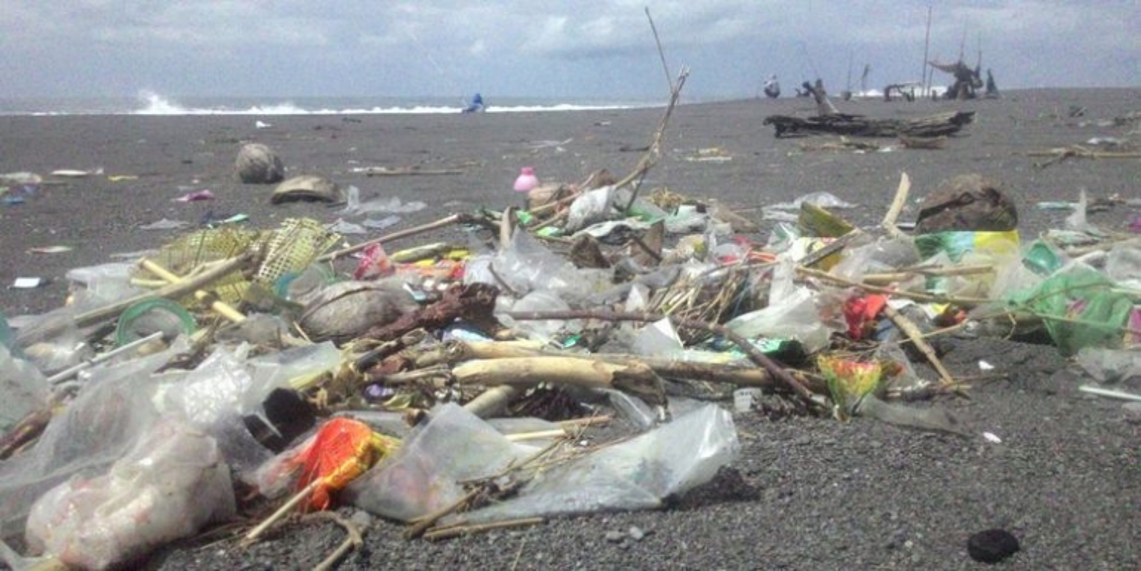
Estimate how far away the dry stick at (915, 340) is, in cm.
359.0
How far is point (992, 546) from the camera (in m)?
2.195
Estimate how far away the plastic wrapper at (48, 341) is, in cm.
354.5
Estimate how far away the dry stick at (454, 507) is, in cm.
234.3
